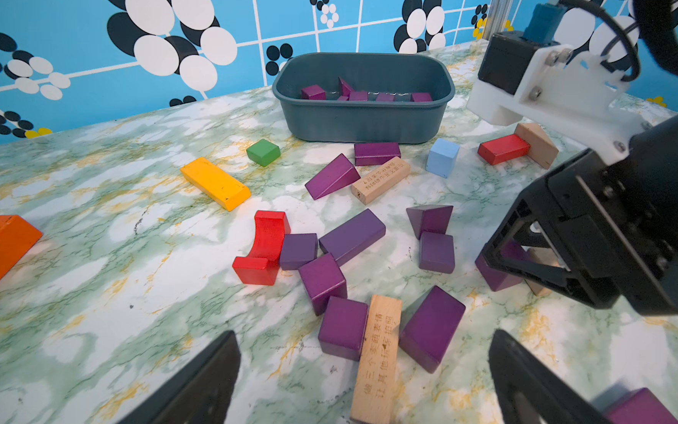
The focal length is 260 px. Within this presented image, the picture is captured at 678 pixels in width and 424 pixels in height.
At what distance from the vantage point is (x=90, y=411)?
19.0 cm

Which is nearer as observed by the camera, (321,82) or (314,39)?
(321,82)

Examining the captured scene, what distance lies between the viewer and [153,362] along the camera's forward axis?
205 millimetres

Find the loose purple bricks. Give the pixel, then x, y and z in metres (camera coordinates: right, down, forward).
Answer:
(352, 236), at (0.015, 0.021, 0.248)

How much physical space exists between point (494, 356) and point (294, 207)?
0.237 m

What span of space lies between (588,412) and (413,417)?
139mm

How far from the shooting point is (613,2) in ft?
1.453

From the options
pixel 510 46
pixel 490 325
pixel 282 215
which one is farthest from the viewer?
pixel 282 215

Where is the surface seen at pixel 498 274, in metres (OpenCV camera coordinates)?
(0.135, 0.049, 0.209)

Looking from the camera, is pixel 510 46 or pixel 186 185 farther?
pixel 186 185

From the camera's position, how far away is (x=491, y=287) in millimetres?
220

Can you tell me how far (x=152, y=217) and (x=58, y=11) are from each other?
0.303 meters

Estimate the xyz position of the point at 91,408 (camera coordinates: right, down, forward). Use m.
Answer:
(-0.162, 0.121, 0.191)

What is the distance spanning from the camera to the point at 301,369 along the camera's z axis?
0.194 metres

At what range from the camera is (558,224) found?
0.395 feet

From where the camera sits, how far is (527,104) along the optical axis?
0.440 feet

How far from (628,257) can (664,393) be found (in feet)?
0.529

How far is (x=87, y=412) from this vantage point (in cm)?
19.0
